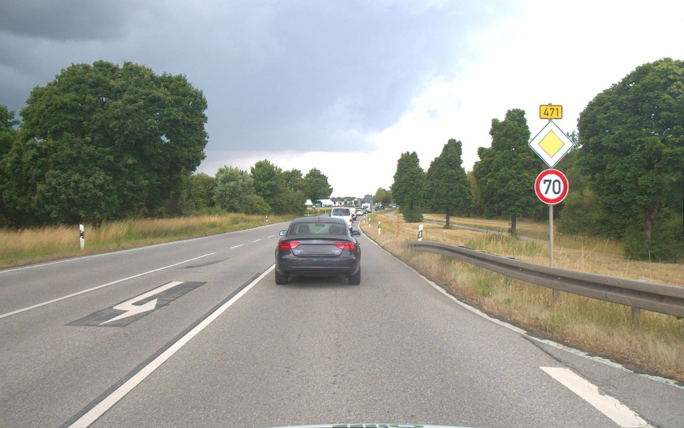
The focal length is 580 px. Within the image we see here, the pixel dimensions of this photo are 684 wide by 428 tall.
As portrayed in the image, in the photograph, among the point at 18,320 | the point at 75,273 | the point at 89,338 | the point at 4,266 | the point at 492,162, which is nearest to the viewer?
the point at 89,338

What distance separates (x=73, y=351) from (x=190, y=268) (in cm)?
978

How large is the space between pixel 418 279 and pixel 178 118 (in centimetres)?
2485

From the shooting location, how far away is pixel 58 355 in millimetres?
6225

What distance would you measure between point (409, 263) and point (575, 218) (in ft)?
148

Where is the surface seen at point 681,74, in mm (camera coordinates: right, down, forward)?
(16463, -6401, 28358)

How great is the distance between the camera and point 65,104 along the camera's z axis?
3283 centimetres

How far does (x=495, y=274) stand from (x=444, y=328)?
4.20 m

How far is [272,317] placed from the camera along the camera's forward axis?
8.39 meters

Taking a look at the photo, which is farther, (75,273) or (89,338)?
(75,273)

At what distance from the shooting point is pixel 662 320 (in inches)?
269

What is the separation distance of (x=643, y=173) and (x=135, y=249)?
2451 cm

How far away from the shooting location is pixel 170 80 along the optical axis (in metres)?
35.9

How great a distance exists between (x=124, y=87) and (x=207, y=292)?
26361 millimetres

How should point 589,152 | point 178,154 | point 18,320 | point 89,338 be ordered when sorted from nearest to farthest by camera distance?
point 89,338
point 18,320
point 589,152
point 178,154

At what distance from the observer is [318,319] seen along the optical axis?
8307 millimetres

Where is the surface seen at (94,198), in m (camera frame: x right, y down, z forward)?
(-14.02, -0.65, 31.85)

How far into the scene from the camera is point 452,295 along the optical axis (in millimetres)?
10805

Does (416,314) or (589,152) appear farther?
(589,152)

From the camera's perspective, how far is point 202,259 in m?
18.7

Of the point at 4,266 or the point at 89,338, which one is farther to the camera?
the point at 4,266

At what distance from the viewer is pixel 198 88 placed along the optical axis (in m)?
37.5

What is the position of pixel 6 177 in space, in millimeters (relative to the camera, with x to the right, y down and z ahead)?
(-25382, -2343, 42863)
